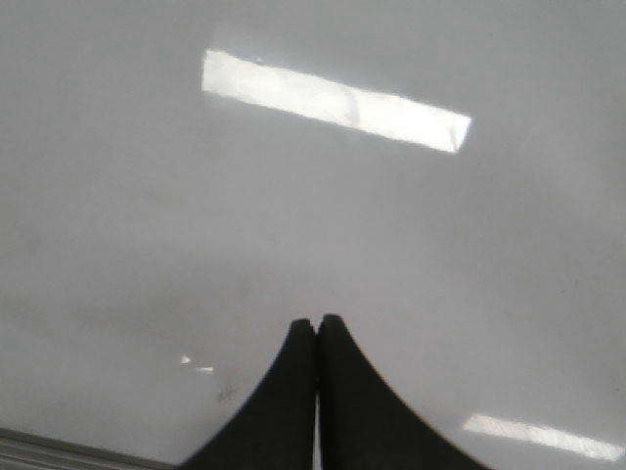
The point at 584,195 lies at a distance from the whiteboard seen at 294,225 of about 129 millimeters.
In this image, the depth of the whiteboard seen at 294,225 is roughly 192 millimeters.
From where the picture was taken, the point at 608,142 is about 220 millimeters away.
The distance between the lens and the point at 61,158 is 185 millimeters.
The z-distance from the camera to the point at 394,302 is 192 millimeters.
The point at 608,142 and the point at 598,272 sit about 60 millimeters from each other.
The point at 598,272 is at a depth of 208 millimeters.
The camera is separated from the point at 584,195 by 213 millimeters.
